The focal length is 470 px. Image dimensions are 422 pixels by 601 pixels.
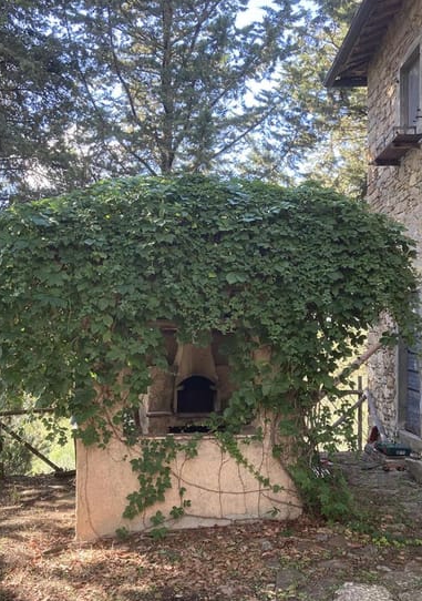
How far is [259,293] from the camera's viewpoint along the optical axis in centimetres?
404

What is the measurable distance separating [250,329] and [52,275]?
1.70m

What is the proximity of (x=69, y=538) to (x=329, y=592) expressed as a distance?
228 cm

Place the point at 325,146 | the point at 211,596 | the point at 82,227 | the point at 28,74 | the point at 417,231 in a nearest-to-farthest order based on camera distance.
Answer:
the point at 211,596 → the point at 82,227 → the point at 417,231 → the point at 28,74 → the point at 325,146

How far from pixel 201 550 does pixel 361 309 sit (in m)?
2.39

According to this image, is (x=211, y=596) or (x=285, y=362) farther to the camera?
(x=285, y=362)

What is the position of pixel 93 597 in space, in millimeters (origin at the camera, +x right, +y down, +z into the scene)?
(-777, 1959, 3061)

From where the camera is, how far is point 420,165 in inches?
269

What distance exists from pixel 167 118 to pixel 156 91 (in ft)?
3.19

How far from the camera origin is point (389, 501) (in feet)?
16.5

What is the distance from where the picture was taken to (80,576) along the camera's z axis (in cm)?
336

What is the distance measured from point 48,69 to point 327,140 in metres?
8.01

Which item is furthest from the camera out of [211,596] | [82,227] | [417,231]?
[417,231]

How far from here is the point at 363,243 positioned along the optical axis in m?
4.16

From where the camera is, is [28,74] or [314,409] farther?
[28,74]

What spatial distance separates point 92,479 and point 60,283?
1716 mm

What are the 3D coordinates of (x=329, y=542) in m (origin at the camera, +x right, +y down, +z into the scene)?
(0.96, 1.96, 3.84)

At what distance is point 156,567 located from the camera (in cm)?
348

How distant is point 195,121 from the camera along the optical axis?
1090 cm

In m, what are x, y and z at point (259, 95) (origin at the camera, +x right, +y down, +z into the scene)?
(1.20, -5.09, 11.92)

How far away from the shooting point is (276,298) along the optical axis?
13.3ft

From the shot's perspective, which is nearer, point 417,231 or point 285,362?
point 285,362

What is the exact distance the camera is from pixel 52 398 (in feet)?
12.5
